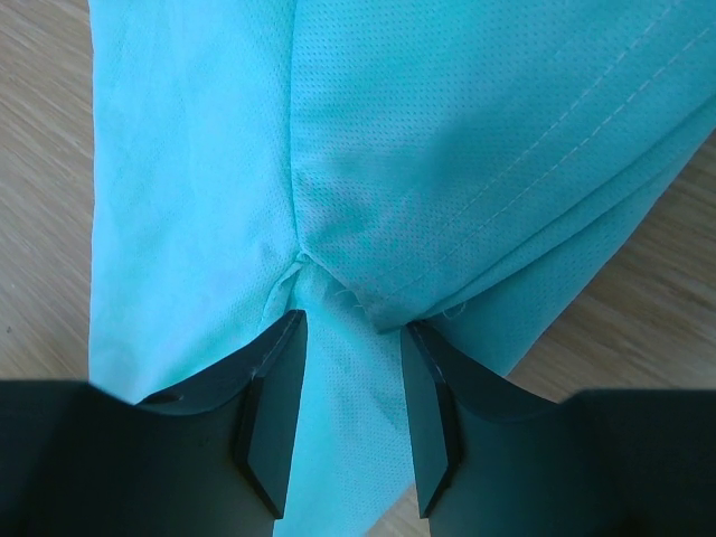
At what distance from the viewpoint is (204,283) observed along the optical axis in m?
0.19

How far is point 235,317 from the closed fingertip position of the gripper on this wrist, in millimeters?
57

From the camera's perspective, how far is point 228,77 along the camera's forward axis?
5.71 inches

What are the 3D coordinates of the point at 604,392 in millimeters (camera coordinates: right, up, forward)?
(20, -10, 35)

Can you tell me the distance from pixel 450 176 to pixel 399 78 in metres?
0.03

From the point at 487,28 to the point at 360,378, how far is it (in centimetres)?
11.6

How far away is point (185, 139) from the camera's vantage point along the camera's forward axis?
17.3 centimetres

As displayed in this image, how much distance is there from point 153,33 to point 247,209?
0.08 metres

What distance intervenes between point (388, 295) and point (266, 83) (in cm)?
7.6

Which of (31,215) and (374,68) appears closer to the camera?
(374,68)

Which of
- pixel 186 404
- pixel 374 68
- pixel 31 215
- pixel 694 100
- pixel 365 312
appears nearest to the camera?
pixel 186 404

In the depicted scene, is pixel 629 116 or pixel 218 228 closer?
pixel 629 116

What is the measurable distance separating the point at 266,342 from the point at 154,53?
13.1cm

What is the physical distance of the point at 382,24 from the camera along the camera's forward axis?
0.368ft

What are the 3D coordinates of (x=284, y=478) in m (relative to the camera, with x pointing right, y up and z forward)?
(-0.019, -0.053, 0.109)

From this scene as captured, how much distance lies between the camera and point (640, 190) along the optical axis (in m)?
0.10

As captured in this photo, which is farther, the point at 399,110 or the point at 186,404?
the point at 399,110

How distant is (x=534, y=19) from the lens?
98 millimetres

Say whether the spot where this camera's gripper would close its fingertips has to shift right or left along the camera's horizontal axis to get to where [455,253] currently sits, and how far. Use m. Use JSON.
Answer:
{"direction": "right", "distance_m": 0.029}

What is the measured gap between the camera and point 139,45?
17.2 cm

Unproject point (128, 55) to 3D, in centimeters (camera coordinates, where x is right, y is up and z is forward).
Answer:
(-9.5, 8.7, 17.7)

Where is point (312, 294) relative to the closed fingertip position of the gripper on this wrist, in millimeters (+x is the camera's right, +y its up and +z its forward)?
(-14, 9, 5)

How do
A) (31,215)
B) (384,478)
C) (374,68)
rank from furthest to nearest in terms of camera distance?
(31,215), (384,478), (374,68)

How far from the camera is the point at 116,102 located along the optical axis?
189 mm

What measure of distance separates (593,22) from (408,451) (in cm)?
14.2

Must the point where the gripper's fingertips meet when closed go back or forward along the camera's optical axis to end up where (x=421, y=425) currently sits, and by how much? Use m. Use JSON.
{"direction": "back", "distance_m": 0.047}

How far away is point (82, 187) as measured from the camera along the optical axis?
241mm
